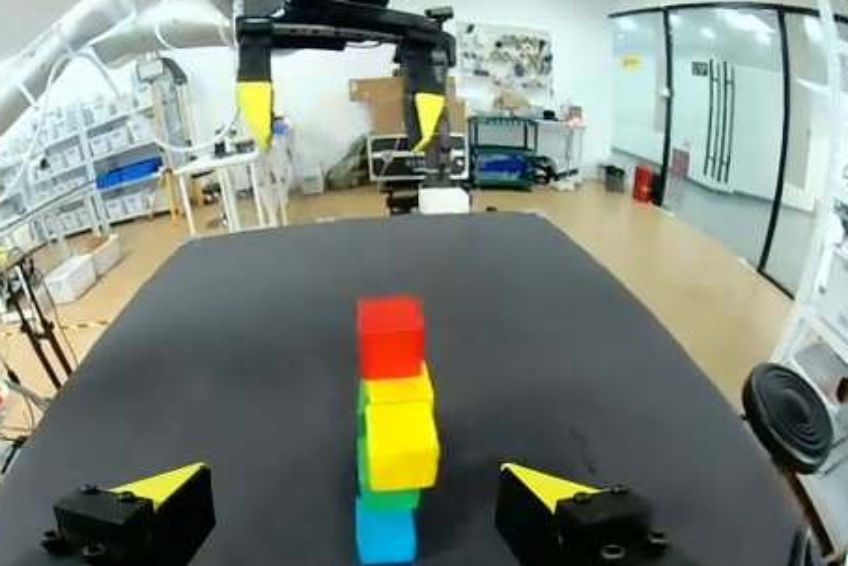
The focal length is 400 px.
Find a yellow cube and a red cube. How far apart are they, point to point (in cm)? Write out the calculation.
Yellow cube: pixel (400, 428), depth ≈ 17.1 cm
Red cube: pixel (387, 322), depth ≈ 18.7 cm
Offset in the image plane ≈ 4.8 cm
Depth offset = 18.7 − 17.1 = 1.6 cm
Straight-line distance = √(offset in the image plane² + depth offset²) = √(4.8² + 1.6²) = 5.1 cm
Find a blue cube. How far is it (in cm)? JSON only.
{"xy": [383, 531], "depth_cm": 18.8}
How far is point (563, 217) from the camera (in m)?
2.890
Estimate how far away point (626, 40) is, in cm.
290.7
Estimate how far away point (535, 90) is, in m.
3.592
